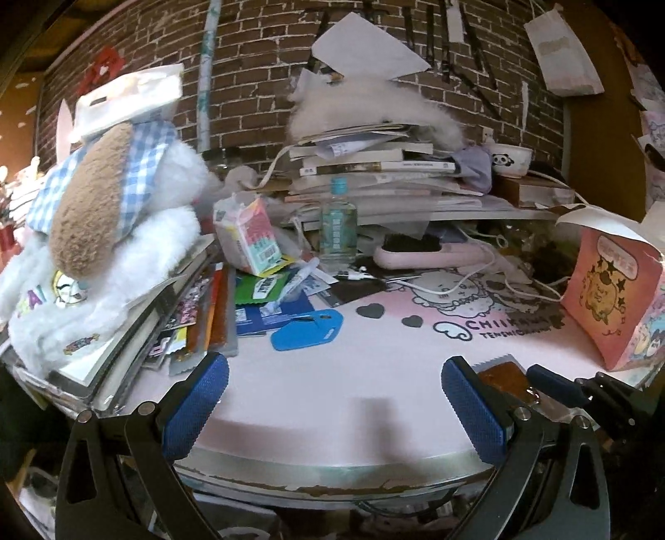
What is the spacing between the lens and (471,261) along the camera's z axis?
13.08 inches

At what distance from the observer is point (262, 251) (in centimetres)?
29.4

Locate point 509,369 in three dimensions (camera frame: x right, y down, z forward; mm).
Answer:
(147, 72, 167)

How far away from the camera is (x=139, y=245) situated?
14.8 centimetres

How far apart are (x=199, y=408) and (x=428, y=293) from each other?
262 millimetres

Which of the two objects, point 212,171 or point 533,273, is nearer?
point 533,273

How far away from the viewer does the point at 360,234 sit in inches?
14.24

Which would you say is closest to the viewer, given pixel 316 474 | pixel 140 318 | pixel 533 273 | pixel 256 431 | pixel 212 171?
pixel 316 474

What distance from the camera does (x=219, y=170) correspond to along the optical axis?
45.9 centimetres

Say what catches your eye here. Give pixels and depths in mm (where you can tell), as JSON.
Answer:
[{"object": "blue card", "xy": [308, 330], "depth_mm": 223}, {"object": "bottle", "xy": [339, 224], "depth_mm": 333}, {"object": "pink brush", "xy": [432, 254], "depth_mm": 320}, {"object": "plush dog", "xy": [104, 216]}]

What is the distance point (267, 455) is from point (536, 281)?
0.410m

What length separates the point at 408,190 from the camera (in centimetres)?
35.2

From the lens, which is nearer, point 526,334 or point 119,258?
point 119,258

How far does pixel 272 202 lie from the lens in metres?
0.399

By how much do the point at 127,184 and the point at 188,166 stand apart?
0.063 m

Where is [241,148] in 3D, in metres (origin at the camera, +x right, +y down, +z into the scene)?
(-0.254, -0.376, 0.615)

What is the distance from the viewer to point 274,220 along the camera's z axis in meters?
0.384

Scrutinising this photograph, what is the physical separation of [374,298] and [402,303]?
0.030 meters
